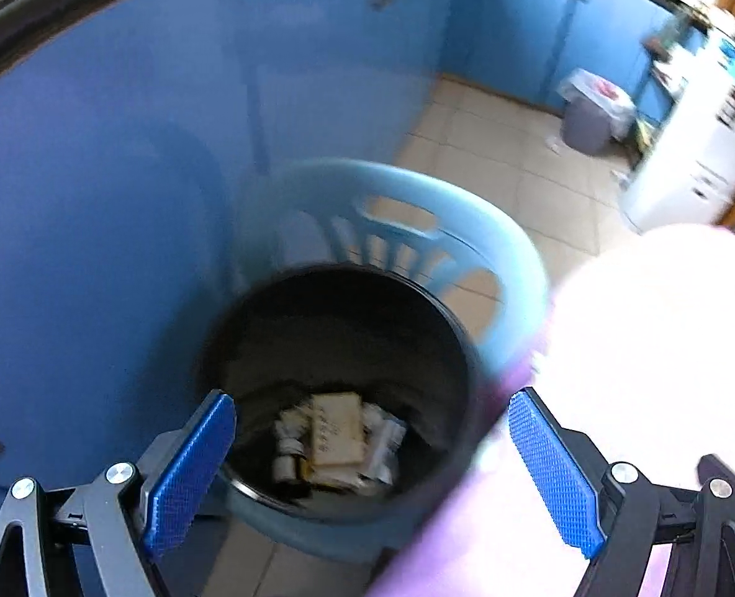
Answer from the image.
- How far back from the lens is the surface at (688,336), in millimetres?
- Close to 206 millimetres.
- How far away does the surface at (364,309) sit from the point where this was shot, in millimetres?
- Approximately 382 millimetres.
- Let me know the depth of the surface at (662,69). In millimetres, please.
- 924 millimetres, roughly.
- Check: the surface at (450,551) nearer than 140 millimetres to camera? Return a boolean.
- false
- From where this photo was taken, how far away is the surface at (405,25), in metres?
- The surface at (405,25) sits about 0.693 metres away.
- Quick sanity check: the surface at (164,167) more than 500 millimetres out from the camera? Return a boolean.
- false
